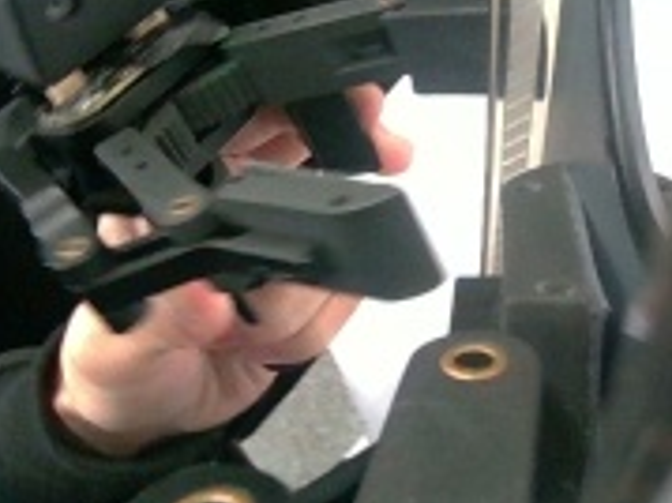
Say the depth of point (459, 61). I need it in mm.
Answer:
209 millimetres
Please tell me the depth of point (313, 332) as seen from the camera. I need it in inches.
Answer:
9.8 inches
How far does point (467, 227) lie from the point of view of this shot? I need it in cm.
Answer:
36.6 centimetres
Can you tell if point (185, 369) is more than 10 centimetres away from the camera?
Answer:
Yep
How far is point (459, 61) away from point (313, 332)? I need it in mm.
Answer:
91 millimetres
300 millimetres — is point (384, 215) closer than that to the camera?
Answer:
Yep
